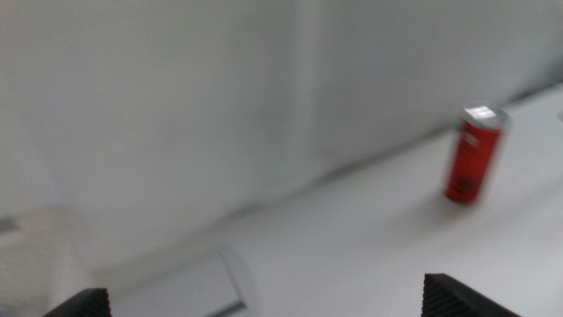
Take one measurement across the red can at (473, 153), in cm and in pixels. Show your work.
Real span ≈ 13.3 cm
Edge pixels: (459, 201), (489, 105)
Apparent span = √((489 - 459)² + (201 - 105)²) = 101 px
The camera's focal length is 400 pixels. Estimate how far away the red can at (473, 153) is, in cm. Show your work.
Depth = focal length · real span / apparent span = 400 · 13.3 / 101 = 52.7 cm
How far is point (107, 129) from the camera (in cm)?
41.5
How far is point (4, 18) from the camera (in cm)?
31.6
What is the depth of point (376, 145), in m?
0.659
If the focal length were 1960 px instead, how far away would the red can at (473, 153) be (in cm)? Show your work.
Depth = focal length · real span / apparent span = 1960 · 13.3 / 101 = 258.1 cm
